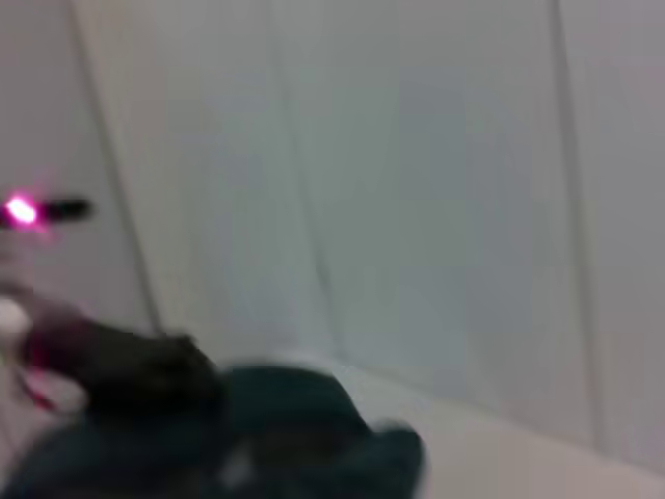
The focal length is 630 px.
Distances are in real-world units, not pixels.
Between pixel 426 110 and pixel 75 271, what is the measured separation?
2.741 ft

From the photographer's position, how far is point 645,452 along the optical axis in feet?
1.592

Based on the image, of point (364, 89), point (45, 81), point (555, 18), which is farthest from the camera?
point (45, 81)

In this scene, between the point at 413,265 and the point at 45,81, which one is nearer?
the point at 413,265

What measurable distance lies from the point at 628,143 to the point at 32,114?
0.993 m

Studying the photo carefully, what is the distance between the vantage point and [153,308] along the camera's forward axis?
122.5cm

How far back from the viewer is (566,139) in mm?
452

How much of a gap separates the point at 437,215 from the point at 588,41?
207mm

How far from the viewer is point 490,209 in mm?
528

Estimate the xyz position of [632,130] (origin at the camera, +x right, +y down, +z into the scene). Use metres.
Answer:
(0.190, -0.079, 0.412)

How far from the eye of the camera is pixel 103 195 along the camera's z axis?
3.788ft

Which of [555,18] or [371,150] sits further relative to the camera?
[371,150]

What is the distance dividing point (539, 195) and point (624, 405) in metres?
0.174

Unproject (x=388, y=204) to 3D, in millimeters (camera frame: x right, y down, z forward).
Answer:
(49, -47, 629)

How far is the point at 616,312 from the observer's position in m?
0.466

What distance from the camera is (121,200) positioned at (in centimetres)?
116.9

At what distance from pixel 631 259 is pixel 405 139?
0.225 metres

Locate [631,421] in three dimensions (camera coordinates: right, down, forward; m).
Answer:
(0.224, 0.131, 0.488)

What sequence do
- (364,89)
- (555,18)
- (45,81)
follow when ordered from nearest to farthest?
(555,18)
(364,89)
(45,81)

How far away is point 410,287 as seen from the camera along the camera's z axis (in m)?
0.643

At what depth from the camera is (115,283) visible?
1.187 m

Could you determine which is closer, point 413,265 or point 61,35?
point 413,265

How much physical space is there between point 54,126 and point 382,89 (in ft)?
2.470
